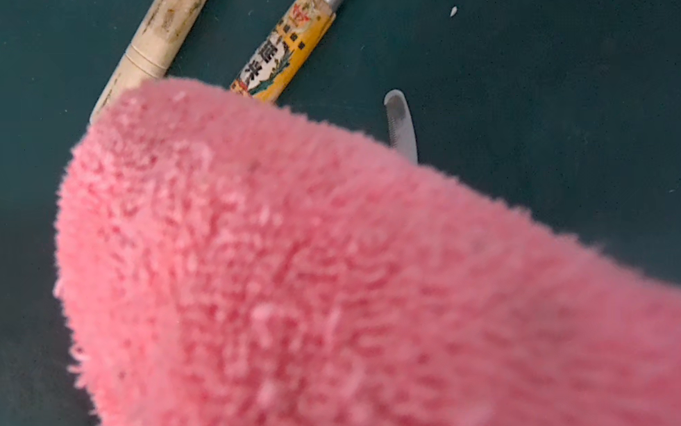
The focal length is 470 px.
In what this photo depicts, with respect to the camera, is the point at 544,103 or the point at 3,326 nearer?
the point at 544,103

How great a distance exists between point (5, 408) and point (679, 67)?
1.490 feet

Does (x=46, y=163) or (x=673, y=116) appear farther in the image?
(x=46, y=163)

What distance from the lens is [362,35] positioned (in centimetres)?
25.5

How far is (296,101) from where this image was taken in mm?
264

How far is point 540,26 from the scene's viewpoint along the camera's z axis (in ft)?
0.785

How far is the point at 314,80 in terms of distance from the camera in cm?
26.1

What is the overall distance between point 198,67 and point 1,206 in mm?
182

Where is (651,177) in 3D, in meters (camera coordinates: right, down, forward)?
(0.137, -0.014, 0.233)

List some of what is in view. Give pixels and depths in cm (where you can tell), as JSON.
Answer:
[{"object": "pink rag", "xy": [391, 372]}, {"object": "labelled sickle", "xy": [284, 48], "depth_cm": 24.9}]

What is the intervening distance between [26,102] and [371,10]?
0.238 metres

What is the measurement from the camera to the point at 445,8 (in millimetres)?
247

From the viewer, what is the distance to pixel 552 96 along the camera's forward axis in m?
0.239

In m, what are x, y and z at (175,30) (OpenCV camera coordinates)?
(-0.094, -0.096, 0.260)

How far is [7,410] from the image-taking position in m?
0.318

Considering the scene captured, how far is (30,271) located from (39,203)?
0.047 meters

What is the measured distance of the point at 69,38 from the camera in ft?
0.957
